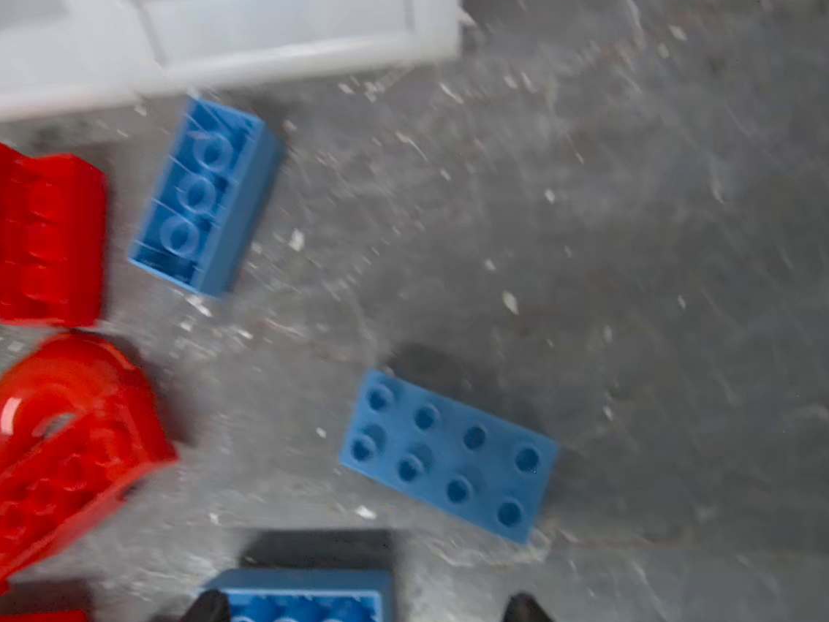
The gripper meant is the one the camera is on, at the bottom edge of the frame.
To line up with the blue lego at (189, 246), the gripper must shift left.
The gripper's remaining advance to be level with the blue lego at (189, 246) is 115 millimetres.
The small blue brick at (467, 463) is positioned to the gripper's right.
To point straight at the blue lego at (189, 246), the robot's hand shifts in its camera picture up.
